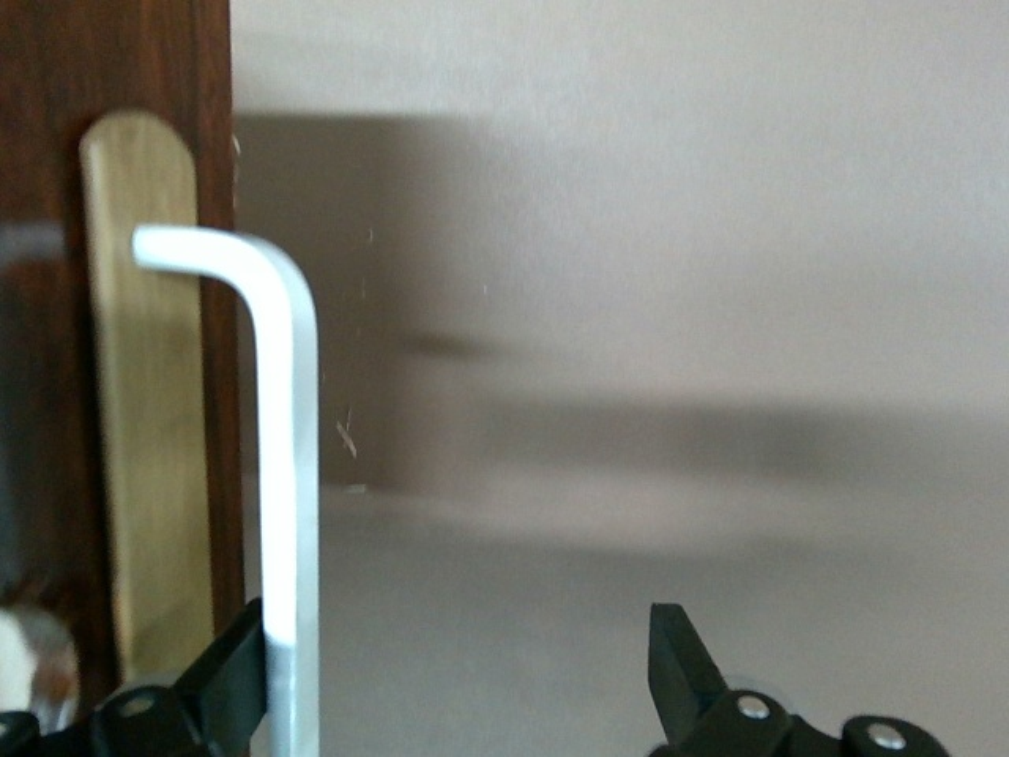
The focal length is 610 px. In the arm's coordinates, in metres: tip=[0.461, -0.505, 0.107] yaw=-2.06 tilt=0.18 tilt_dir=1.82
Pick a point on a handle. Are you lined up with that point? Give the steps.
Handle: pixel (284, 473)
Spot straight below the gripper: (519, 474)
Offset right in the image ≈ -0.027 m
Offset up in the image ≈ 0.053 m
Image right, in the arm's axes = (cos(yaw), sin(yaw)) = (cos(-2.06), sin(-2.06)) = (-0.470, -0.883)
Image up, in the arm's axes = (-sin(yaw), cos(yaw)) = (0.883, -0.470)
Move = offset right × image right + offset up × image up = -0.027 × (-0.470, -0.883) + 0.053 × (0.883, -0.470) = (0.059, -0.001) m
Goal = tip + move = (0.461, -0.505) + (0.059, -0.001) = (0.520, -0.506) m
Length of the move = √(0.059² + (-0.001)²) = 0.059 m
Lined up (within 0.02 m)? 0.059 ≥ 0.02, so no
